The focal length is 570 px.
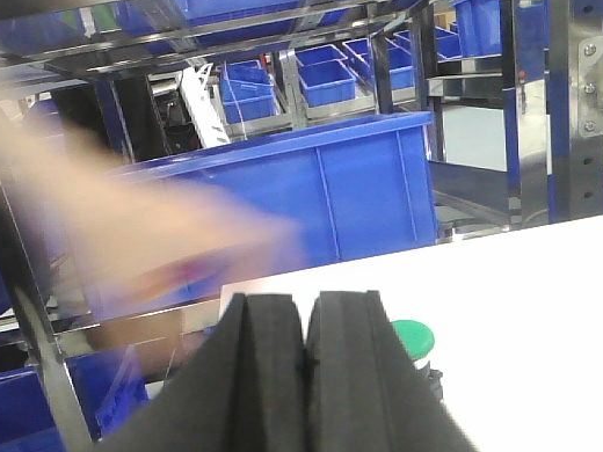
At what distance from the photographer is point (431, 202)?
0.72m

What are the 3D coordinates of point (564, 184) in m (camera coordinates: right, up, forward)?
(0.351, 0.056, 0.771)

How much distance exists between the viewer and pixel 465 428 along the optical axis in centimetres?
38.1

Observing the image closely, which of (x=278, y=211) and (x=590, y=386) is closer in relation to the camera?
(x=590, y=386)

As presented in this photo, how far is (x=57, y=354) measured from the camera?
2.356ft

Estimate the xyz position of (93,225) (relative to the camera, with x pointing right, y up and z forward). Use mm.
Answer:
(-127, 1, 353)

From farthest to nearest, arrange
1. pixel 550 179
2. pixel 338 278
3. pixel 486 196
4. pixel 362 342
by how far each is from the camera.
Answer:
pixel 486 196 > pixel 550 179 > pixel 338 278 > pixel 362 342

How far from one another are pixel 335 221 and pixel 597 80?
373mm

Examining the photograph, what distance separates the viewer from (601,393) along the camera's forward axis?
385 millimetres

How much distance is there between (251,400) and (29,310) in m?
0.69

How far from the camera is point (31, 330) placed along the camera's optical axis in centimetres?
70.3

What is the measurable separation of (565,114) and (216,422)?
2.482 feet

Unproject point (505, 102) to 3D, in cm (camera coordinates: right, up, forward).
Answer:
(25.4, 15.4, 71.0)

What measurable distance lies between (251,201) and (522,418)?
1.303 ft

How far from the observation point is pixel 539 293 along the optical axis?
0.51m

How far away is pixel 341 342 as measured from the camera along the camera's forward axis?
3.79 inches

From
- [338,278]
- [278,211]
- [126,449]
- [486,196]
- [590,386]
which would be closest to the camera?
[126,449]

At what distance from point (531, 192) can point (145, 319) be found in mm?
505

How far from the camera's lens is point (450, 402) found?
15.89 inches

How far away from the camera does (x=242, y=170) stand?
2.213 ft

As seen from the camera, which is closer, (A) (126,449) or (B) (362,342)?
(A) (126,449)

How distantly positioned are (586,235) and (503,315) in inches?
6.86
